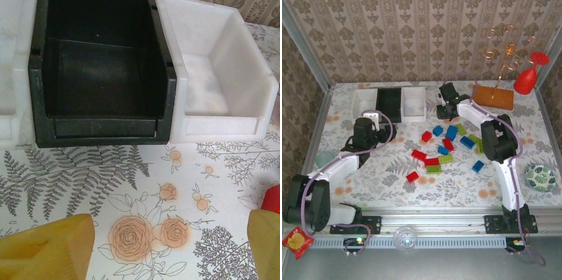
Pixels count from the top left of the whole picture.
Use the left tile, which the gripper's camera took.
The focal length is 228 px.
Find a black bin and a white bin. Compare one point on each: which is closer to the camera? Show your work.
Black bin: at (100, 70), depth: about 28.4 cm
White bin: at (223, 75), depth: about 34.2 cm
Compare the depths: 28.4 < 34.2
Closer: black bin
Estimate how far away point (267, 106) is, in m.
0.261
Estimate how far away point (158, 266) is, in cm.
19.8
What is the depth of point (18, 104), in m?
0.181
